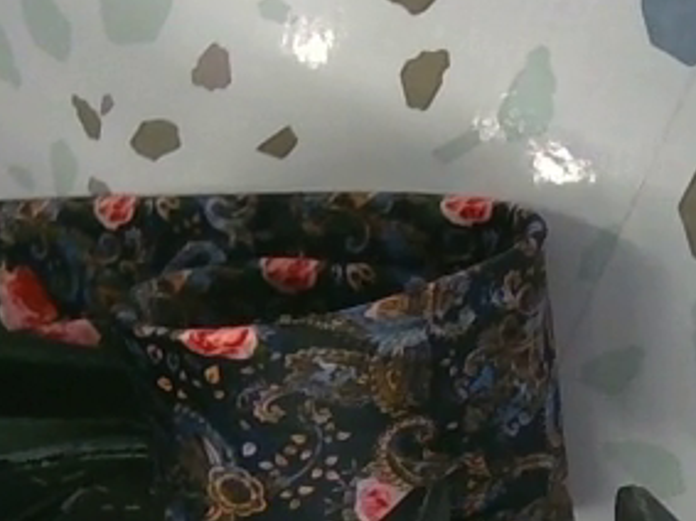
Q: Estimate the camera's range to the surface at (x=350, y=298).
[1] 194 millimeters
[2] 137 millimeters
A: [1] 194 millimeters
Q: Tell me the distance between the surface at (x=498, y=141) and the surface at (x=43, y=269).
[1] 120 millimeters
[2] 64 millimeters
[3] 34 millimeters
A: [1] 120 millimeters
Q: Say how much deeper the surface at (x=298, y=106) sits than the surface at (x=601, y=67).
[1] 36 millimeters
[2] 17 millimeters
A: [1] 36 millimeters
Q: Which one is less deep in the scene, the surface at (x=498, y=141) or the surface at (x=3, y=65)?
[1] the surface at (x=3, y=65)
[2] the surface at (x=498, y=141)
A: [2] the surface at (x=498, y=141)
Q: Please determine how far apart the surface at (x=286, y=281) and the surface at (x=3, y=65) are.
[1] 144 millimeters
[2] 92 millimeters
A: [2] 92 millimeters
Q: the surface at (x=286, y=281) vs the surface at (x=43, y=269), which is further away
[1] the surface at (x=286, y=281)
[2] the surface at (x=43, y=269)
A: [2] the surface at (x=43, y=269)
